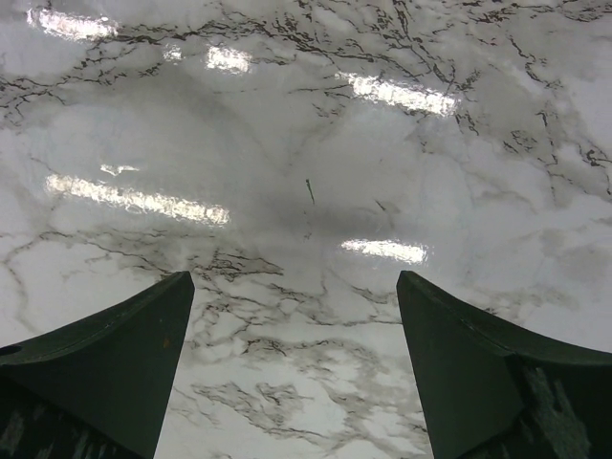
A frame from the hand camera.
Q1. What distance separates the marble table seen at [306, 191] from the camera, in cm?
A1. 19.4 centimetres.

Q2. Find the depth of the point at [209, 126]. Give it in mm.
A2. 186 millimetres.

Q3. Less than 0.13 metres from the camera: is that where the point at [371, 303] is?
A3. Nope.

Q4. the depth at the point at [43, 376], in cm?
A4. 6.6 centimetres.

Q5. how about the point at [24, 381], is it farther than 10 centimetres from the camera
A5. Nope.

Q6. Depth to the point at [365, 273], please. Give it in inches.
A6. 8.2 inches.

